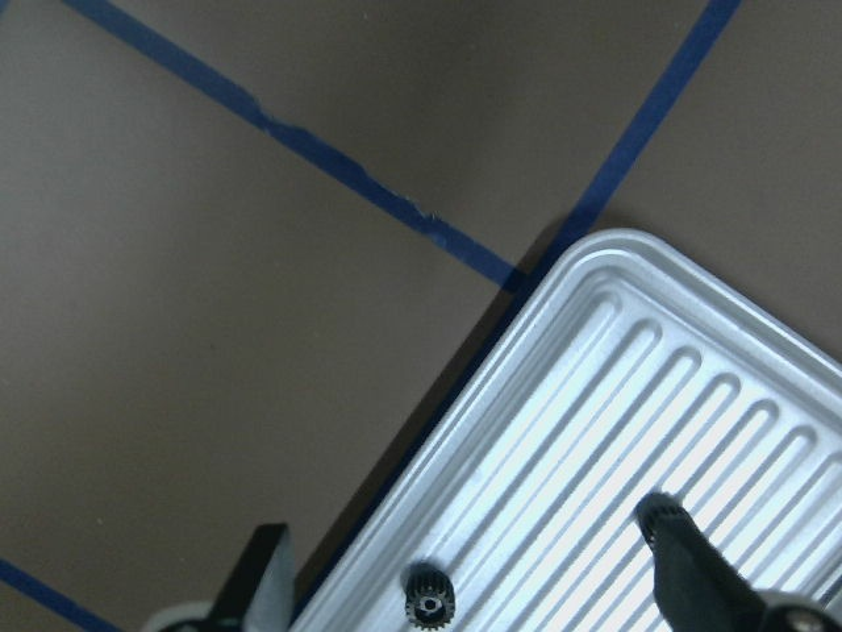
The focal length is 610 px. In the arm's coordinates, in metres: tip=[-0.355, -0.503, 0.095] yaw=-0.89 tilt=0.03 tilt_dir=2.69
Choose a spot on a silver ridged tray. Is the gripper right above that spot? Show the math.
Silver ridged tray: at (632, 436)
Going straight down, the gripper lands at: (459, 423)
Gap right in the picture: about 0.073 m
Gap up in the picture: about -0.007 m
Picture right, in the arm's axes = (cos(yaw), sin(yaw)) = (cos(-0.89), sin(-0.89)) = (0.629, -0.777)
Picture up, in the arm's axes = (-sin(yaw), cos(yaw)) = (0.777, 0.629)
Move = gap right * picture right + gap up * picture up = 0.073 * (0.629, -0.777) + (-0.007) * (0.777, 0.629) = (0.040, -0.061) m
Target = tip + move = (-0.355, -0.503) + (0.040, -0.061) = (-0.315, -0.564) m
Length of the move = sqrt(0.040^2 + (-0.061)^2) = 0.073 m
Lined up (within 0.02 m)? 0.073 >= 0.02, so no
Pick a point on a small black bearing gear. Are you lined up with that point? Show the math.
Small black bearing gear: at (428, 607)
Going straight down, the gripper lands at: (459, 423)
Gap right in the picture: about -0.015 m
Gap up in the picture: about -0.082 m
Picture right, in the arm's axes = (cos(yaw), sin(yaw)) = (cos(-0.89), sin(-0.89)) = (0.629, -0.777)
Picture up, in the arm's axes = (-sin(yaw), cos(yaw)) = (0.777, 0.629)
Move = gap right * picture right + gap up * picture up = -0.015 * (0.629, -0.777) + (-0.082) * (0.777, 0.629) = (-0.073, -0.040) m
Target = tip + move = (-0.355, -0.503) + (-0.073, -0.040) = (-0.428, -0.543) m
Length of the move = sqrt((-0.073)^2 + (-0.040)^2) = 0.083 m
Lined up (within 0.02 m)? 0.083 >= 0.02, so no
